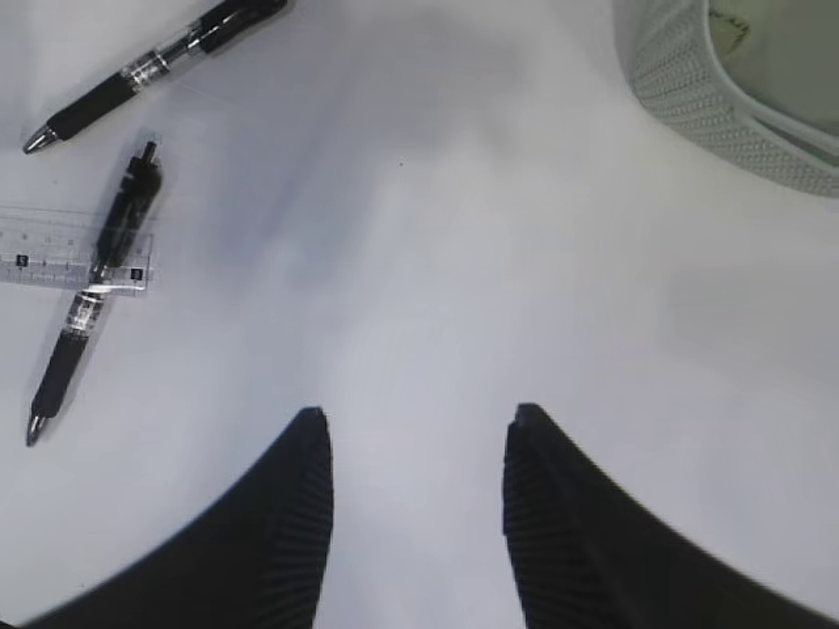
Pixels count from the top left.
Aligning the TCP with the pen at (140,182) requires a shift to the left.
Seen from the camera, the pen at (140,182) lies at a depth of 29.0 centimeters.
